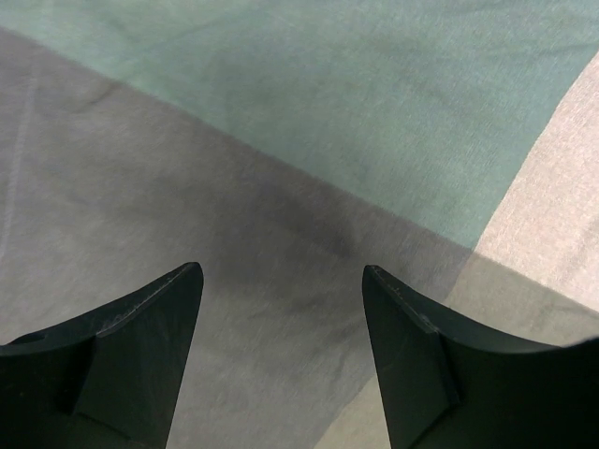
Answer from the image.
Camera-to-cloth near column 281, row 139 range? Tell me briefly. Approximately 14.8 centimetres.
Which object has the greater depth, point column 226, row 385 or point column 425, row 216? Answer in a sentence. It would be point column 226, row 385.
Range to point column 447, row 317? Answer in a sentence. Point column 447, row 317 sits about 8.9 centimetres away.
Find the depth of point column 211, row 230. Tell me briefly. 16.1 centimetres from the camera.
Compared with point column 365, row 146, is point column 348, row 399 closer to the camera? No.
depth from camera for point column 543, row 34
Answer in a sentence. The camera is 13.8 centimetres from point column 543, row 34.
